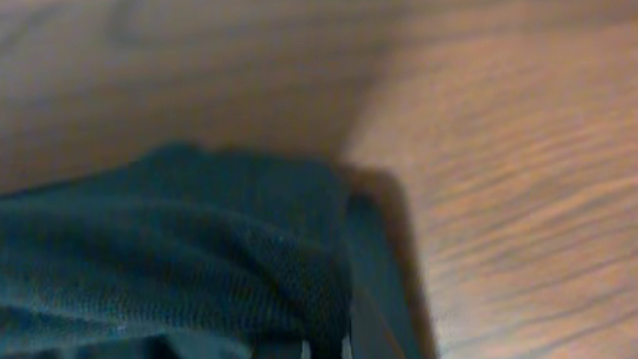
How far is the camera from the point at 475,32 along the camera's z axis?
9.53 inches

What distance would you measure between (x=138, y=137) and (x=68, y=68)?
0.067 metres

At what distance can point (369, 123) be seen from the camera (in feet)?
0.850

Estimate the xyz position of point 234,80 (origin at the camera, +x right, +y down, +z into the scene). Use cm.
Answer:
(-4.7, -5.5, 28.0)

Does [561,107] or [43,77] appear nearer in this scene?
[561,107]

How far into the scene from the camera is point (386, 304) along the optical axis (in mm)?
251

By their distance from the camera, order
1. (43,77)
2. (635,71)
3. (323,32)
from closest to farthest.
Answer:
(635,71) < (323,32) < (43,77)

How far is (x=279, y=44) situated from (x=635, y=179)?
0.605 ft

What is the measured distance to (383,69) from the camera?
0.839 ft

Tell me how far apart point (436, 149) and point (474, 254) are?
0.054m

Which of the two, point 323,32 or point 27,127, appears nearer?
point 323,32

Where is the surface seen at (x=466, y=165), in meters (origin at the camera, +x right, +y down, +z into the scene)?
(0.072, -0.007, 0.246)

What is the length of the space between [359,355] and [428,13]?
0.212 metres

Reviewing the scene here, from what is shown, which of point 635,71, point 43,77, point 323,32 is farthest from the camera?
point 43,77

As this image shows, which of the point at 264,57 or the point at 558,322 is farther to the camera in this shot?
the point at 264,57

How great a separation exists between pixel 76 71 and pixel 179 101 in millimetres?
76

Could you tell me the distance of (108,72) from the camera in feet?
0.993

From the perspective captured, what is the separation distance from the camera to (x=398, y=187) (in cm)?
25.6

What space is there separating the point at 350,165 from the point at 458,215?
0.059 metres

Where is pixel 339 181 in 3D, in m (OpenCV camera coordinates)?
(0.011, 0.000, 0.264)

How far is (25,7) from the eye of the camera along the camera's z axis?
12.55 inches

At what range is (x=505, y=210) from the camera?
0.242 meters

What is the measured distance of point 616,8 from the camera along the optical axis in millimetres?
224
